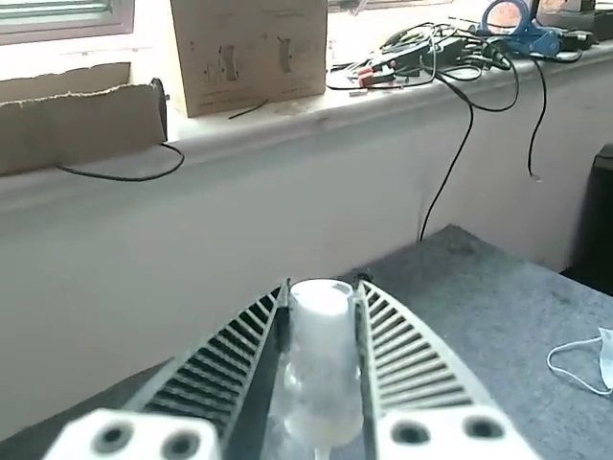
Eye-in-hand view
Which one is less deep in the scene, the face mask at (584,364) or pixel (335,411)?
It's pixel (335,411).
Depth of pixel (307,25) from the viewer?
19.0 inches, roughly.
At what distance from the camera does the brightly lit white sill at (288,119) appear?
About 18.2 inches from the camera.
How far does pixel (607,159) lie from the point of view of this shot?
About 39.7 inches.
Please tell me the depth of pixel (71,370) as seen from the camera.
Maybe 17.9 inches.
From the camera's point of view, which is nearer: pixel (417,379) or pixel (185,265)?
That would be pixel (417,379).
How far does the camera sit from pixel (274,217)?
Estimated at 21.1 inches.
